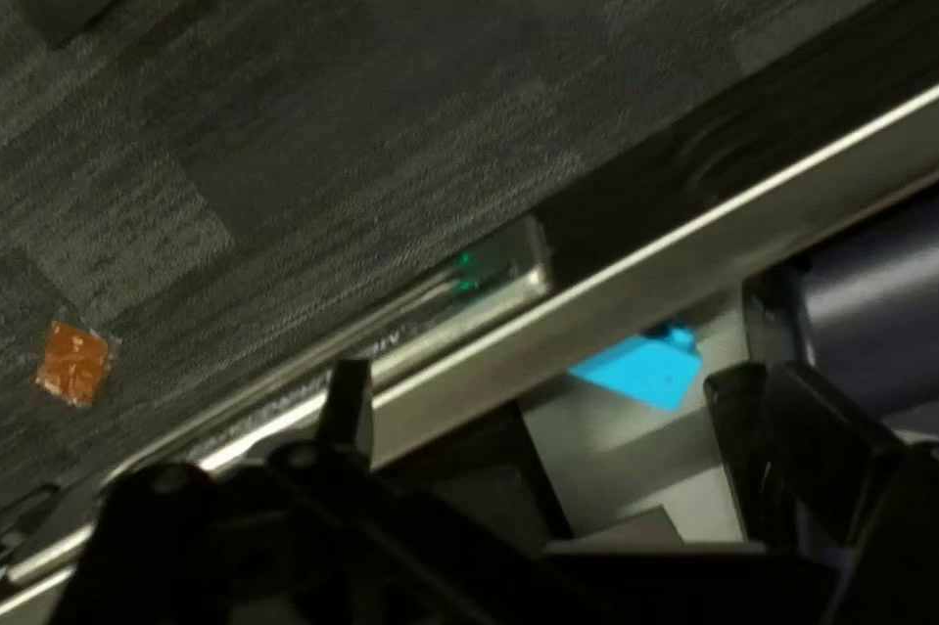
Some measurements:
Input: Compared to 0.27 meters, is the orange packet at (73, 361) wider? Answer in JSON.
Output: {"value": false}
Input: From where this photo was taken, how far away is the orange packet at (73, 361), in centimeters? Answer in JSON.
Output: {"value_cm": 131.3}
